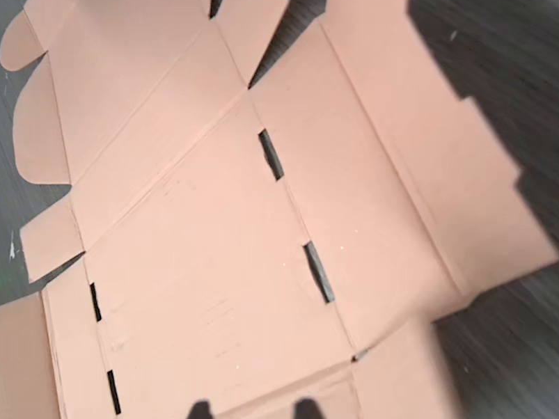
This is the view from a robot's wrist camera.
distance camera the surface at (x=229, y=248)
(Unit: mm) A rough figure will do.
Approximately 192mm.

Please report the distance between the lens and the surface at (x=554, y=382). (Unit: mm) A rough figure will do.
Approximately 123mm.

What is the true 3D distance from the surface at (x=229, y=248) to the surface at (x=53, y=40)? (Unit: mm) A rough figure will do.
Approximately 210mm.

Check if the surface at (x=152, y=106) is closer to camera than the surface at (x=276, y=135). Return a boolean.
False

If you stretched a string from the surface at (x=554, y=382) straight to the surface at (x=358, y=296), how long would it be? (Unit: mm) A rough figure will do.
Approximately 54mm.

